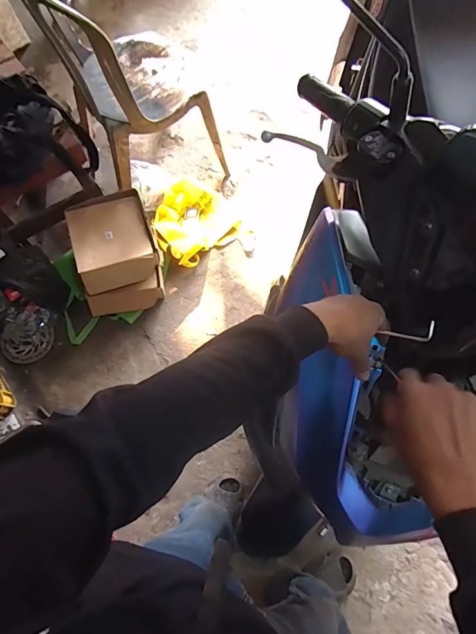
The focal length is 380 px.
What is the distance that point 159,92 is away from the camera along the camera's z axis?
4.231ft

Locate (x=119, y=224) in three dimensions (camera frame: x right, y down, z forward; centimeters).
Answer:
(-41.4, -32.4, 133.1)

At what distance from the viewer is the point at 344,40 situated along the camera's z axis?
48.29 inches

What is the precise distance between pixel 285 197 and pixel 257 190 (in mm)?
123

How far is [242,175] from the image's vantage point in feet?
5.445

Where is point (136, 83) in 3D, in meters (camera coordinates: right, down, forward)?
(-0.345, -0.791, 1.284)

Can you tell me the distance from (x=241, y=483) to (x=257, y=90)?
1.770m

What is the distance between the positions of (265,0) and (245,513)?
2556mm

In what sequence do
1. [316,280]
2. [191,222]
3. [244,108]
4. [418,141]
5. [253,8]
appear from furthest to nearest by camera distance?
[253,8], [244,108], [191,222], [316,280], [418,141]

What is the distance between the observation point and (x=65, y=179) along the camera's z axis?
160.2 centimetres

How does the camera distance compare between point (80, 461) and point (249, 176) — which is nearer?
point (80, 461)

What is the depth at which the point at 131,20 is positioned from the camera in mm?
2064

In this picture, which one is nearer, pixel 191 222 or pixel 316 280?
pixel 316 280

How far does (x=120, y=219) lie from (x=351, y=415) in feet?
3.666

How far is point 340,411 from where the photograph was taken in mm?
510

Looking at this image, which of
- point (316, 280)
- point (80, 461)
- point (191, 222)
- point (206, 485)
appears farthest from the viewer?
point (191, 222)

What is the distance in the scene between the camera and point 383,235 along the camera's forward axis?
0.449 metres

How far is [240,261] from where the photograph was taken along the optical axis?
153.8 cm

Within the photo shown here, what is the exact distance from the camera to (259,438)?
0.648m

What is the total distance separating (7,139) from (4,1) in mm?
1346

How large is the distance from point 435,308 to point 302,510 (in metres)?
0.536

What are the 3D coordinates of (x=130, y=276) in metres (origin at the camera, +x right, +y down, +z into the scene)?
(-0.367, -0.139, 1.290)

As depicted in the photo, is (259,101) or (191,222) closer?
(191,222)
